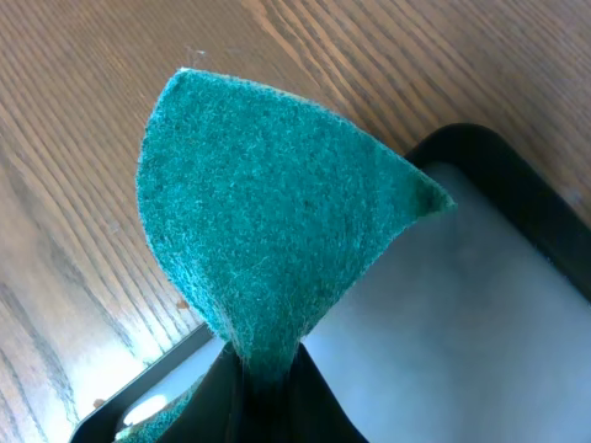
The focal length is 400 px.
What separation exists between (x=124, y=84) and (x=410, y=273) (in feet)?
0.689

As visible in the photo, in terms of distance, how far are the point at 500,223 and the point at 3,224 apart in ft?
0.976

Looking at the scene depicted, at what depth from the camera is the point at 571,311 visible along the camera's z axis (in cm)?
22.6

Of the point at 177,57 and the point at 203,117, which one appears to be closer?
the point at 203,117

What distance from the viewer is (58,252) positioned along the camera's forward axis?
0.232 metres

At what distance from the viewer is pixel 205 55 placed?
0.251 metres

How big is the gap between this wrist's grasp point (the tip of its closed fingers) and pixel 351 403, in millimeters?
145

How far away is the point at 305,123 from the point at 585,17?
0.262m

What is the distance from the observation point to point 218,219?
8.2 centimetres

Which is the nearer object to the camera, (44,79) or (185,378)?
(185,378)

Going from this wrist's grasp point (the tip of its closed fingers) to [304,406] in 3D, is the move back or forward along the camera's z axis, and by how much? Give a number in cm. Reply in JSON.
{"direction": "back", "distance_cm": 3.1}

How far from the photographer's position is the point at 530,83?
0.818 ft

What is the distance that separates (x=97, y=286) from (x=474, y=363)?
8.56 inches

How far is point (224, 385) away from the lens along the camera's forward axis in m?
0.070

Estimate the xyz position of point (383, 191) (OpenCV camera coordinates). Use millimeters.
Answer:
(19, -7, 89)

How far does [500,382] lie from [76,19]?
0.339 m

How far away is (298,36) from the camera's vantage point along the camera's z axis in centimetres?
25.3

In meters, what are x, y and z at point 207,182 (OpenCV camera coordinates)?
(-0.019, -0.008, 0.084)

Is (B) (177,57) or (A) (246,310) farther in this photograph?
(B) (177,57)

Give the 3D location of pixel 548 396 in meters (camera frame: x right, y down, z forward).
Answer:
(0.133, 0.092, 0.219)

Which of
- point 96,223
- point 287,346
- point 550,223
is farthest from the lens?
point 96,223

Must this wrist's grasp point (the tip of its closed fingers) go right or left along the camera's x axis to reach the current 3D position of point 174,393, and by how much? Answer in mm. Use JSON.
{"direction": "left", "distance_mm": 59}

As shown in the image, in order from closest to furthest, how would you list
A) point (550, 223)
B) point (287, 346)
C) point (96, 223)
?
1. point (287, 346)
2. point (550, 223)
3. point (96, 223)

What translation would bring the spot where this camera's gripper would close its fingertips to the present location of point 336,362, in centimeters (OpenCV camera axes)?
(3.1, 4.4, 12.7)

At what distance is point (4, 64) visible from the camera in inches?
9.83

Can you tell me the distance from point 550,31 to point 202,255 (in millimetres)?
274

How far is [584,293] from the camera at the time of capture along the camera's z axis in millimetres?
225
